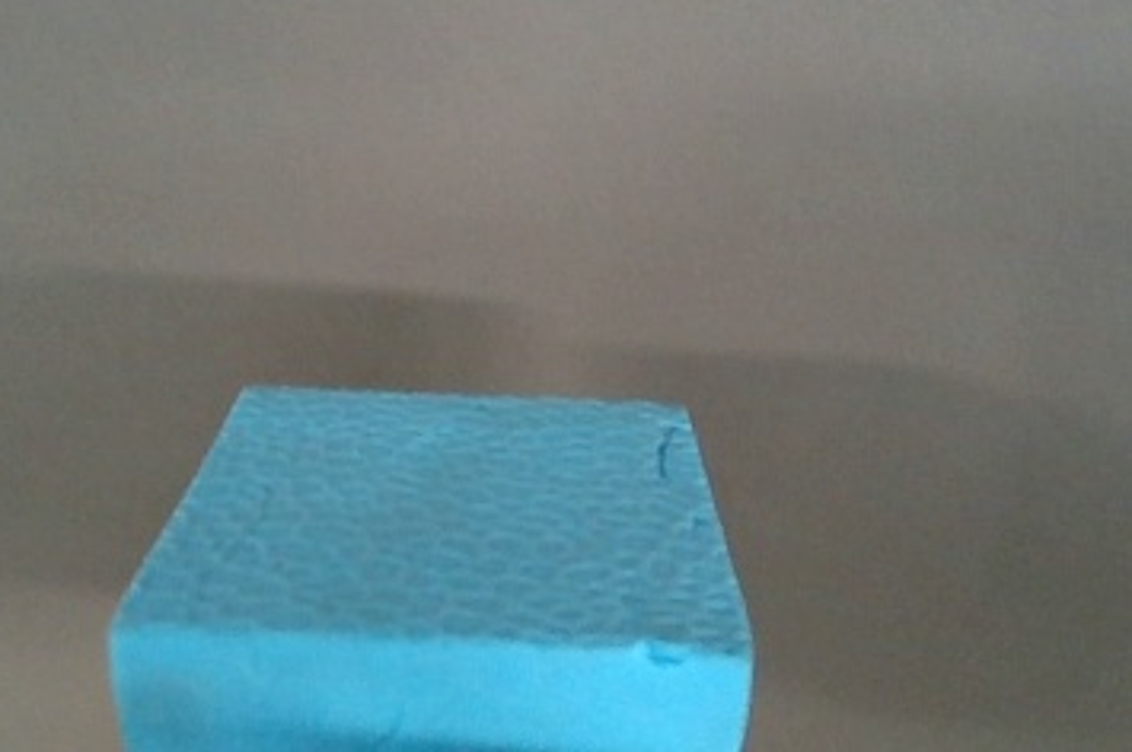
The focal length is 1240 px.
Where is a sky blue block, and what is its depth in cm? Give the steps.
Pixel: (432, 645)
Edges: (122, 724), (744, 724)
Span in the image = 744 − 122 = 622 px
True span ≈ 5.7 cm
Depth = focal length × true span / span in the image = 1240 × 5.7 / 622 = 11.4 cm
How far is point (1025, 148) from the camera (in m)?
0.212
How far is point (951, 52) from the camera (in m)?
0.207
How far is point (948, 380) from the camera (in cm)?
22.7
